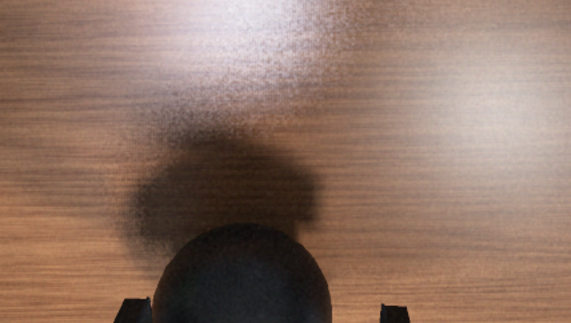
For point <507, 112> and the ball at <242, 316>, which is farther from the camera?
point <507, 112>
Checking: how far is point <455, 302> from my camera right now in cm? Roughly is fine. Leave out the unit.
21
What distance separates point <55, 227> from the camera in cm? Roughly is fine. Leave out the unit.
20
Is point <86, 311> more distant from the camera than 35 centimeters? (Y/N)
N.
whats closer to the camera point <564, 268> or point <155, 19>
point <155, 19>
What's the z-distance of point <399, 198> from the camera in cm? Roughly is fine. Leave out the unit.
19
